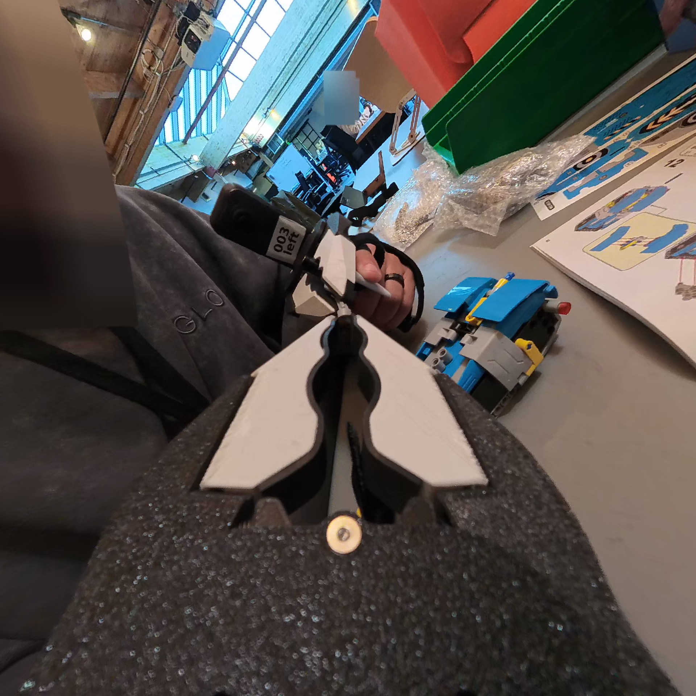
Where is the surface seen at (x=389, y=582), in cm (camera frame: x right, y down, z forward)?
(0.6, 3.7, 4.6)

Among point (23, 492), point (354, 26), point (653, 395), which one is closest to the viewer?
point (653, 395)

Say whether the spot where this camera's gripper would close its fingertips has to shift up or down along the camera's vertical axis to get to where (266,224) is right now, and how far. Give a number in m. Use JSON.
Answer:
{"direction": "up", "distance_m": 0.097}

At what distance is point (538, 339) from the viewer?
0.638 feet

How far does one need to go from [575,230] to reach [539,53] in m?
0.25

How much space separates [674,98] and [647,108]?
1.9 centimetres

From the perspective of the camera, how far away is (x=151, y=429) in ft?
0.83

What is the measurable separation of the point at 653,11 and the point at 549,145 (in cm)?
18.8

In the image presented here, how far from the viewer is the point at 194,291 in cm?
32.6

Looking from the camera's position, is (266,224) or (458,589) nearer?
(458,589)

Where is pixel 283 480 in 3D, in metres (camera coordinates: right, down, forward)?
(-0.014, 0.030, 0.065)

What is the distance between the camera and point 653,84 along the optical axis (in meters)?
0.30

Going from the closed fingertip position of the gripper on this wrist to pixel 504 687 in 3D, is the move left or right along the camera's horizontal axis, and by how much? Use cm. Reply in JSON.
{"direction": "right", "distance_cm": 2.0}

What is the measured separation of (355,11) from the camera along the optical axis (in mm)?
4807

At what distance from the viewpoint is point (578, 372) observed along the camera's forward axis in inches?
7.13

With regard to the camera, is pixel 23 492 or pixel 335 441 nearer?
pixel 23 492

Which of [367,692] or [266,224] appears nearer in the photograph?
[367,692]

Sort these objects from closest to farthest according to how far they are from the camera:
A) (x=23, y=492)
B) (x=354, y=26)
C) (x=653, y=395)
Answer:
(x=653, y=395) < (x=23, y=492) < (x=354, y=26)

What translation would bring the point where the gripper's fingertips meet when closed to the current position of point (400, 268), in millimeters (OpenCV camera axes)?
(52, -62, 131)

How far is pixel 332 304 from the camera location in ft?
0.54

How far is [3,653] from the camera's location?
0.535 ft

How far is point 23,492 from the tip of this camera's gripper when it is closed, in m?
0.24

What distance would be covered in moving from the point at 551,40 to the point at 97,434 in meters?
0.59

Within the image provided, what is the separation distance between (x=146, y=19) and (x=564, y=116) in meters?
5.85

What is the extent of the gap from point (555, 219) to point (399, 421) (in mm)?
308

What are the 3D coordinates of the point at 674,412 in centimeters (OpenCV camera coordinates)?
(15.6, 3.1, 14.0)

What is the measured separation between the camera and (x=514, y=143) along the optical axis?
389 millimetres
